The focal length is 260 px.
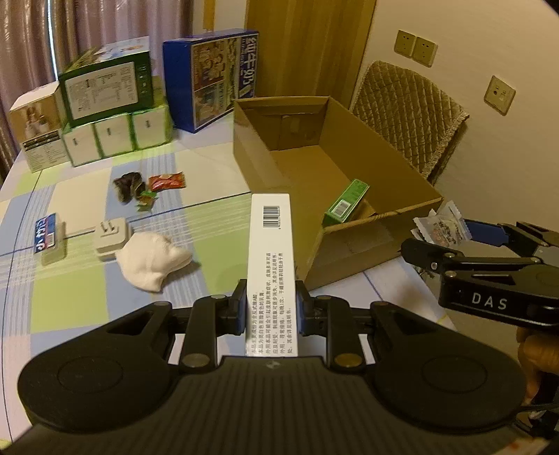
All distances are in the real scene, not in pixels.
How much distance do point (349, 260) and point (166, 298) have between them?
24.4 centimetres

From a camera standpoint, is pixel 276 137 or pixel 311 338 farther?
pixel 276 137

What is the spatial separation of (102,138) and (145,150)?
108mm

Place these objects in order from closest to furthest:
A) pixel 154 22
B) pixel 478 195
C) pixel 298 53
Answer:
pixel 478 195 < pixel 298 53 < pixel 154 22

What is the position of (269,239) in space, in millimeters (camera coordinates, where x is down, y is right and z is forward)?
(10, -2, 152)

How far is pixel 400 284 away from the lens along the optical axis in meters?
0.367

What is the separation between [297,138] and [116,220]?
0.409 meters

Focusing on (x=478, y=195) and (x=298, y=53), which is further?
(x=298, y=53)

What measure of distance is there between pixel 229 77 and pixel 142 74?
0.249 meters

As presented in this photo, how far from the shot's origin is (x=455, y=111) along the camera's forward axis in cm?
56.4

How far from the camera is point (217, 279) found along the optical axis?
1.141ft

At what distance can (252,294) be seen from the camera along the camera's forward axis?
0.432 feet

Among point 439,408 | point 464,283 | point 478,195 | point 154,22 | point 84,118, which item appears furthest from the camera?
point 154,22

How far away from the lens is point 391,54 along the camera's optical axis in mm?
737

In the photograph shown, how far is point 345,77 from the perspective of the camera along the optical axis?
909mm

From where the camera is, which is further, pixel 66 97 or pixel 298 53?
pixel 298 53

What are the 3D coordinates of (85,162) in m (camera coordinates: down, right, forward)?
(-0.137, -0.430, 0.475)

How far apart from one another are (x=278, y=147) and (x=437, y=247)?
46.3 cm

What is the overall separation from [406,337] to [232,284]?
29.9cm

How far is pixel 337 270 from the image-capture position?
330 millimetres

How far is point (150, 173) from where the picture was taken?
47.9 centimetres

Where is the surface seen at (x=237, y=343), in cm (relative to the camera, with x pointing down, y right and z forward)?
(14.5, -4.2, 28.8)

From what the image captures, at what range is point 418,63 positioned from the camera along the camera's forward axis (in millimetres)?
658
